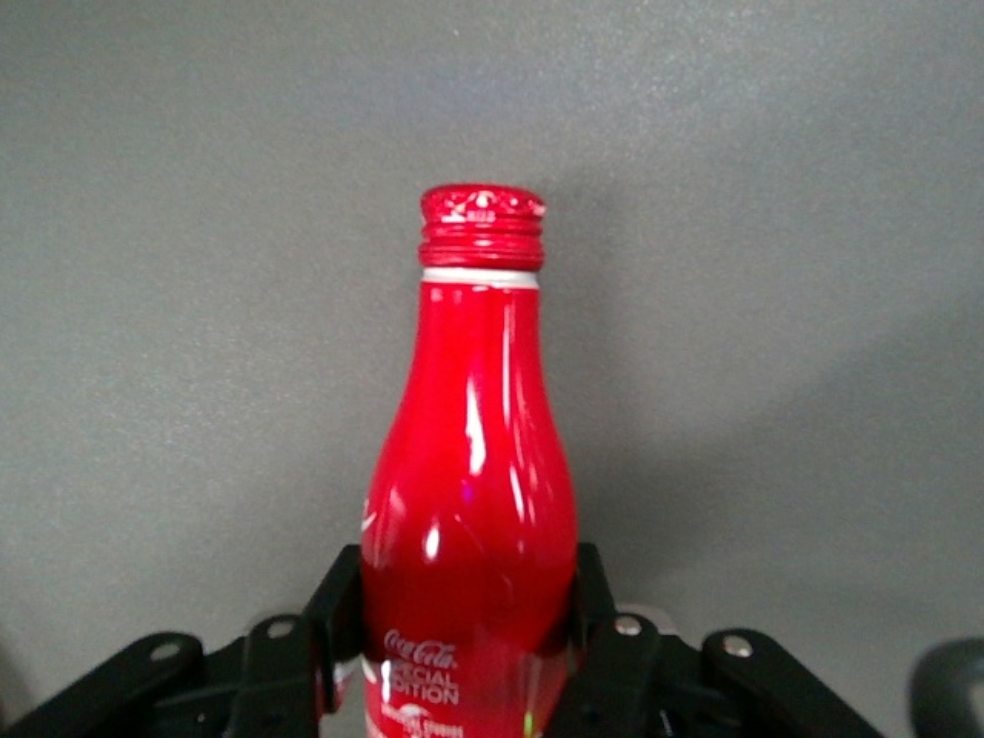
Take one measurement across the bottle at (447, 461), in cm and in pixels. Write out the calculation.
Actual span ≈ 4.0 cm
Edges: (378, 461), (565, 461)
Span in the image = 565 − 378 = 187 px
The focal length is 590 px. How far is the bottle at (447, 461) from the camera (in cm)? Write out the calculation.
Distance from the camera = focal length × actual span / span in the image = 590 × 4.0 / 187 = 12.6 cm
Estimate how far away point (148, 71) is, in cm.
15.4
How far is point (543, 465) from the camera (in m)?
0.12
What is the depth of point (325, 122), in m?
0.15
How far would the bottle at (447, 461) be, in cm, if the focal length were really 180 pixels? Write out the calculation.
Distance from the camera = focal length × actual span / span in the image = 180 × 4.0 / 187 = 3.9 cm
